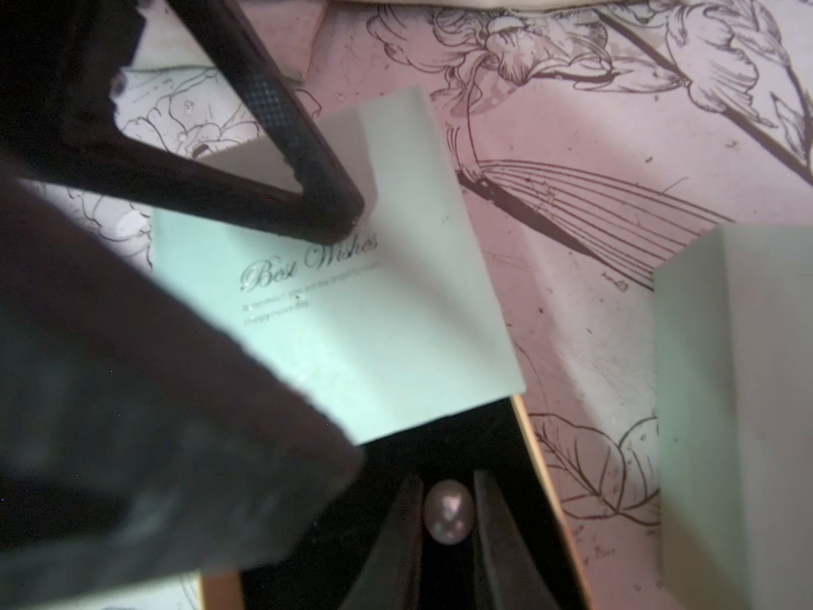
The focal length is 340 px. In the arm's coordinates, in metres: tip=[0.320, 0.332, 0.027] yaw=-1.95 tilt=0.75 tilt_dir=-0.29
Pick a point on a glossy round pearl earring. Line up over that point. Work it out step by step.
Glossy round pearl earring: pixel (447, 511)
Where the gripper would land: (449, 494)
Gap right in the picture: about 0.000 m
Gap up in the picture: about -0.001 m
Picture right, in the arm's axes = (cos(yaw), sin(yaw)) = (cos(-1.95), sin(-1.95)) = (-0.370, -0.929)
Picture up, in the arm's axes = (-sin(yaw), cos(yaw)) = (0.929, -0.370)
Move = gap right * picture right + gap up * picture up = 0.000 * (-0.370, -0.929) + (-0.001) * (0.929, -0.370) = (-0.001, 0.000) m
Target = tip + move = (0.320, 0.332) + (-0.001, 0.000) = (0.319, 0.332) m
Distance to move = sqrt((-0.001)^2 + 0.000^2) = 0.001 m
Lined up before the move (within 0.02 m)? 0.001 < 0.02, so yes
